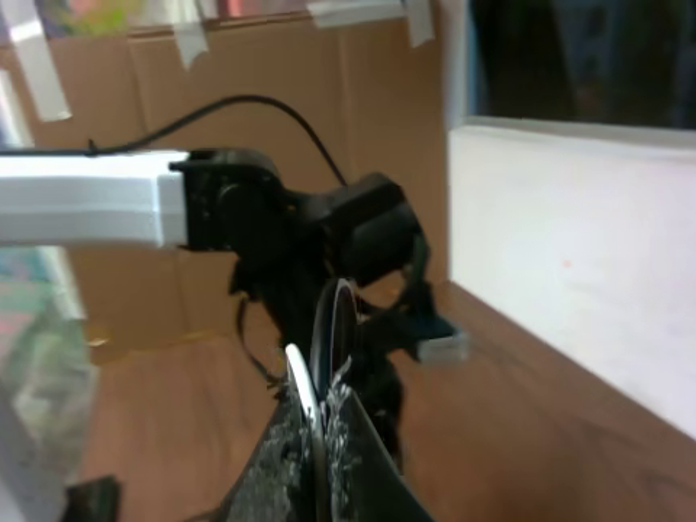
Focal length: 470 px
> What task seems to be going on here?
No clear task is visible
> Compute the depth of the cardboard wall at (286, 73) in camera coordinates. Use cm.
Somewhere near 87.8 cm.
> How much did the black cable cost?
I can't tell the cable's price from a photo.
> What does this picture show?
A black and light grey robot arm with a cable stands over a brown wood-look surface, with cardboard behind it, a white panel to the right and the camera's own dark gripper at the bottom.
